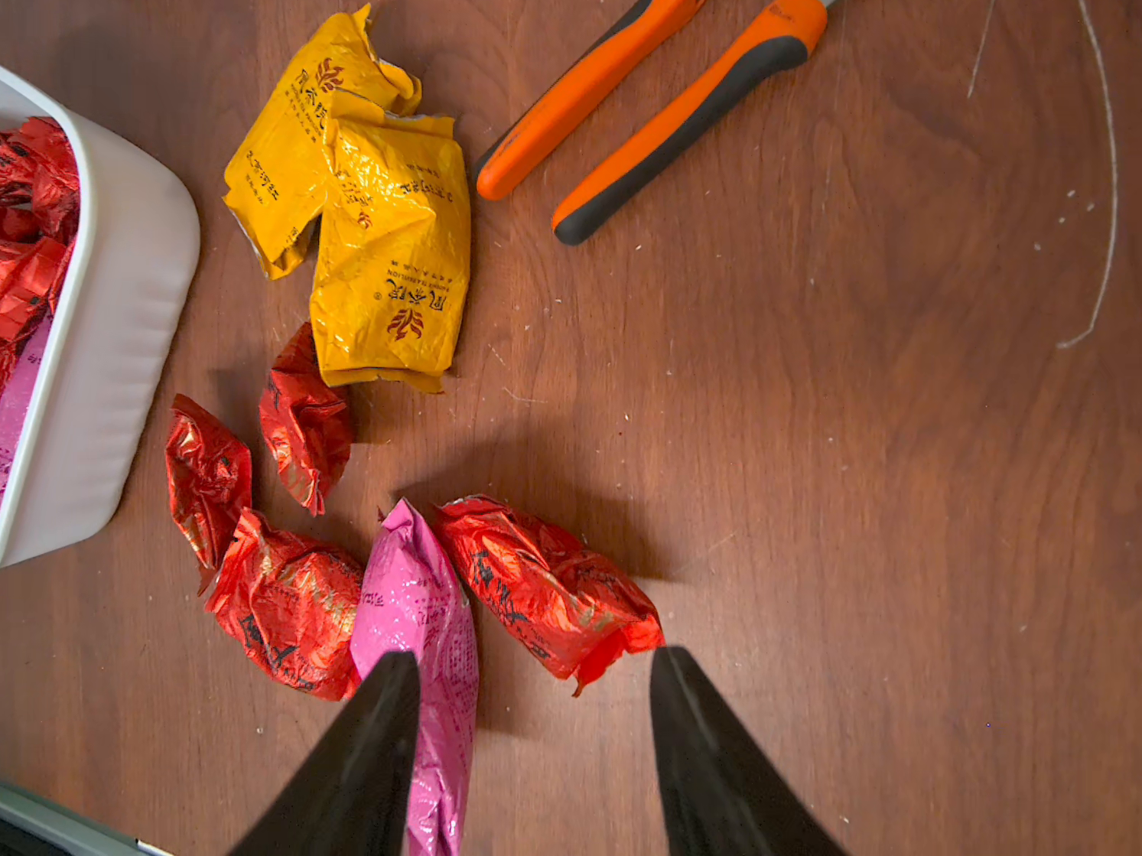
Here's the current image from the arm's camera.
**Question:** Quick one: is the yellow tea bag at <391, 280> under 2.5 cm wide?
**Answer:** no

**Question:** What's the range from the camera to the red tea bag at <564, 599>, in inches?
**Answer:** 7.0

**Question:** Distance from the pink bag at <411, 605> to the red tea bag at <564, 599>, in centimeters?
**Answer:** 5.8

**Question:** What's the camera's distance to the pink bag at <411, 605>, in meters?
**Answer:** 0.190

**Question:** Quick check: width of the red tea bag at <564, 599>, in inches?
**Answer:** 1.6

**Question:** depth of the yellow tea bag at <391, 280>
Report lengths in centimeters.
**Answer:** 19.1

